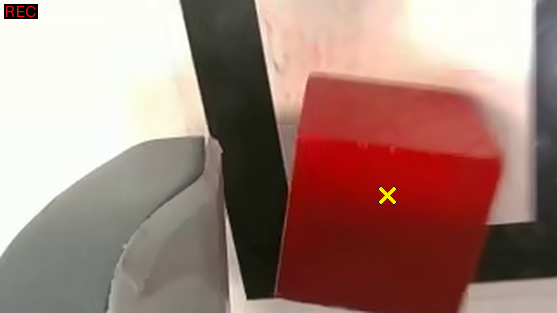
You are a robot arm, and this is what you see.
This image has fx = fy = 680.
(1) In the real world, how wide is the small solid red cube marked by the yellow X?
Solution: 40 mm
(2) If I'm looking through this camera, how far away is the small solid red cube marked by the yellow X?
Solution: 137 mm
